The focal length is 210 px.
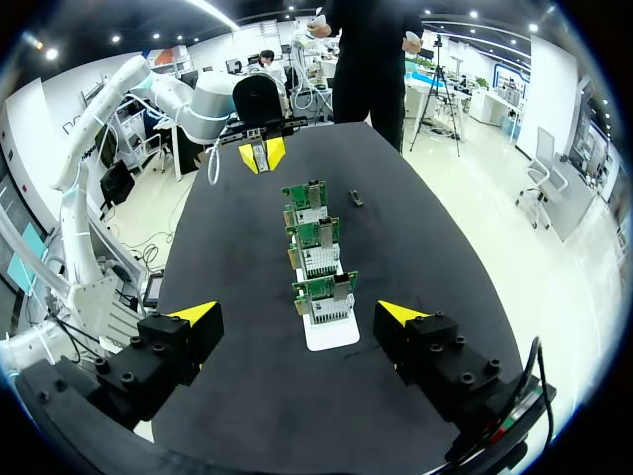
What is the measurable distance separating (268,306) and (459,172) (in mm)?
2318

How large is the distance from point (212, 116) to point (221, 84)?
74 millimetres

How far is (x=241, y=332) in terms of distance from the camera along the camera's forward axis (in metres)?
0.307

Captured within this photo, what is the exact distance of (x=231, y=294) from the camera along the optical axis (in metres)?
0.352

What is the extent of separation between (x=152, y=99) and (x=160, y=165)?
2.968m

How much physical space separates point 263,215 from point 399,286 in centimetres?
32.6

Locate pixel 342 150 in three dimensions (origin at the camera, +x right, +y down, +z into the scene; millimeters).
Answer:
(84, -273, 623)

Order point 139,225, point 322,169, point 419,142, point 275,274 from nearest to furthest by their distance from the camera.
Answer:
point 275,274 < point 322,169 < point 139,225 < point 419,142

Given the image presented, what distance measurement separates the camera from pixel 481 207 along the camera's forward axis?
58.25 inches

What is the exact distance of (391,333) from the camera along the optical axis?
0.088 m

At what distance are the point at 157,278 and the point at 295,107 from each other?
2290mm

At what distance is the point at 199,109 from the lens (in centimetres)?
33.9

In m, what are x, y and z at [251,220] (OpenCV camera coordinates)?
(-0.148, -0.039, 0.467)

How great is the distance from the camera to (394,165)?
0.557 metres

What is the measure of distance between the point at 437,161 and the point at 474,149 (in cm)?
99.2

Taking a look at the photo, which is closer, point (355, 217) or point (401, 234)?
point (401, 234)

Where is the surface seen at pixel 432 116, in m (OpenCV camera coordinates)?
(1.916, -1.934, 2.644)

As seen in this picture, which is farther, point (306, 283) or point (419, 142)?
point (419, 142)

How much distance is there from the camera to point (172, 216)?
1693 millimetres

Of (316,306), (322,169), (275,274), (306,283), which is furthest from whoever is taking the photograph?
(322,169)

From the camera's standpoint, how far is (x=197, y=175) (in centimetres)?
63.0

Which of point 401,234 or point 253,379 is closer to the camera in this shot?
point 253,379

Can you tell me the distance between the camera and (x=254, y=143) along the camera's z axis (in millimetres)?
234
